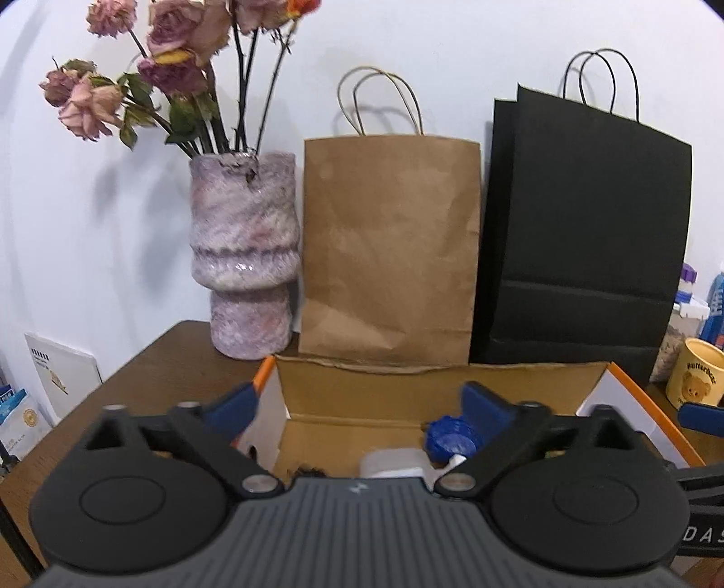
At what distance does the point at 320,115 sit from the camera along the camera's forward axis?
38.3cm

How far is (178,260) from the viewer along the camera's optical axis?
48.4cm

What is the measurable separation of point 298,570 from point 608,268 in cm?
38.0

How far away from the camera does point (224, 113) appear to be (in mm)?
388

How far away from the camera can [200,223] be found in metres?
0.325

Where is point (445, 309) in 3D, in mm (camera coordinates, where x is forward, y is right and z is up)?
(369, 95, -8)

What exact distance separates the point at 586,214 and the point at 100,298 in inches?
32.03

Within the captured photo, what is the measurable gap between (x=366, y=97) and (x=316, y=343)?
31.6cm

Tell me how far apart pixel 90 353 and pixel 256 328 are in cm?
58.0

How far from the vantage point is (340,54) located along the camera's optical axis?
1.141 ft

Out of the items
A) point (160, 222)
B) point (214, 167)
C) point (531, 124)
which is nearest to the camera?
point (531, 124)

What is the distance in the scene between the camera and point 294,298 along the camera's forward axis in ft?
1.436

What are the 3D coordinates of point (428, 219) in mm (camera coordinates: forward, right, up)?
(349, 73, 88)

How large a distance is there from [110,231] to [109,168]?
117mm

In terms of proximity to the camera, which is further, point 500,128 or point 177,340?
point 177,340

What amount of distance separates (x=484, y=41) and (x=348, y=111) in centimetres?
20.5

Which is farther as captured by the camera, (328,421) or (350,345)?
(350,345)

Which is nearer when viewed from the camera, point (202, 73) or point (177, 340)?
point (202, 73)

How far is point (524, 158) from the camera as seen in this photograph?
0.898 feet

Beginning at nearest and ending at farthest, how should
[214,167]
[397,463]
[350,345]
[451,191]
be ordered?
[397,463] < [214,167] < [451,191] < [350,345]

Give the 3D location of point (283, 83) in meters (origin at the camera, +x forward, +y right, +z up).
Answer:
(0.370, -0.101, 0.287)

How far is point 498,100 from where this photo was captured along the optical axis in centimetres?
32.0

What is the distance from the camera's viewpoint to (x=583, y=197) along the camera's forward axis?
27.4 cm
